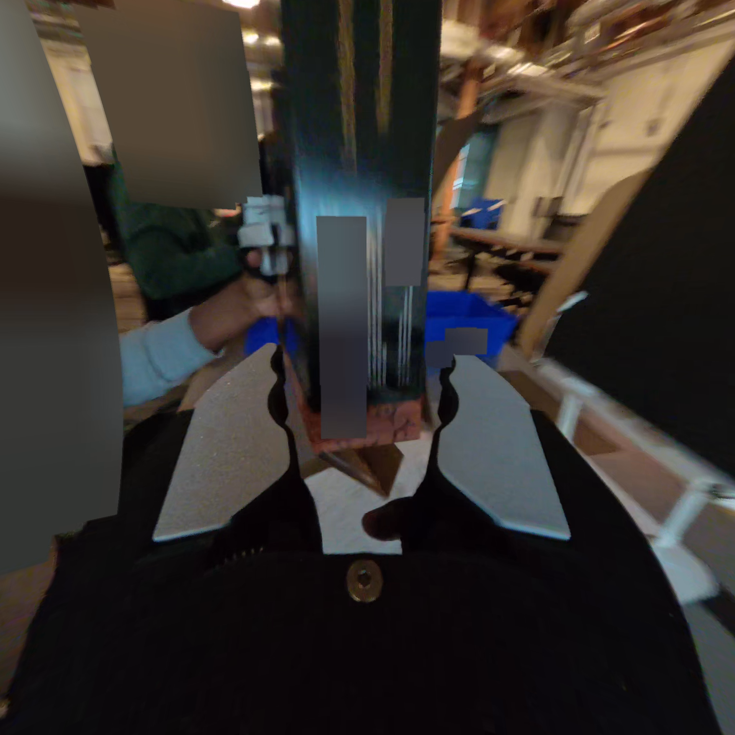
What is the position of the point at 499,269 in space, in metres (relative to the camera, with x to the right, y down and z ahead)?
(1.255, -0.934, 2.934)

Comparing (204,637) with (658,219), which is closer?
(204,637)

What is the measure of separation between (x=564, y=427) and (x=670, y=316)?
0.20 metres

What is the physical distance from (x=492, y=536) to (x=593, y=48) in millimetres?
6112

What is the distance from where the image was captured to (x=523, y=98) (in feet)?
15.92

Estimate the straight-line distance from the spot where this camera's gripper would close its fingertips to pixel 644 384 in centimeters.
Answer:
29.7

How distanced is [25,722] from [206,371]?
0.61 meters

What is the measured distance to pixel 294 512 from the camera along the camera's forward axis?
78mm

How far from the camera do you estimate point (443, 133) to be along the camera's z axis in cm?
124.2

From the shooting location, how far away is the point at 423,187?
0.10 m

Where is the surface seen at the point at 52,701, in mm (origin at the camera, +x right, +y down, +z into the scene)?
(-42, 44, 41)

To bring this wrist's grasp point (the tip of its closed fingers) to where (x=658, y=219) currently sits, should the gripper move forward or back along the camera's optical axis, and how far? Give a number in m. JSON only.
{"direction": "forward", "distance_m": 0.160}

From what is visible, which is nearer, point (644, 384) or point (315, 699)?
point (315, 699)

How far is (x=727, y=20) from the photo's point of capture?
10.344 ft

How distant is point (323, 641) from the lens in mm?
43

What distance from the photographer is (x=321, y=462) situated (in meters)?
0.41

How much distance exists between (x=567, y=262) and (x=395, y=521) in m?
0.39

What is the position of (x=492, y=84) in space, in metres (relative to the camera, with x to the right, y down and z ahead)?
(1.790, -4.048, 4.404)

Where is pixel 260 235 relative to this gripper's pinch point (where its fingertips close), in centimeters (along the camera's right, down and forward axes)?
(-8.4, -9.5, 10.3)

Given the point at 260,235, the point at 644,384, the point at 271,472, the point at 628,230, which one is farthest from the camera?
the point at 628,230

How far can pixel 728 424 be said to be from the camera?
0.23 meters

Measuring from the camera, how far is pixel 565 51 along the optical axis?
3776 millimetres

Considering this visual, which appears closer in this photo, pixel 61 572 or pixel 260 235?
pixel 61 572

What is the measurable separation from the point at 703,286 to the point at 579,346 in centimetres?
10.7

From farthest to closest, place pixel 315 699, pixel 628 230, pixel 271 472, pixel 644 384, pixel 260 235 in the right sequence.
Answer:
pixel 628 230 → pixel 644 384 → pixel 260 235 → pixel 271 472 → pixel 315 699

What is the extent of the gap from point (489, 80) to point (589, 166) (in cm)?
196.0

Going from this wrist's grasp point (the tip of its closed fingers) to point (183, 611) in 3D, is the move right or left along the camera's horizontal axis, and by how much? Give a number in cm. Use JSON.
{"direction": "left", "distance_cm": 2.6}
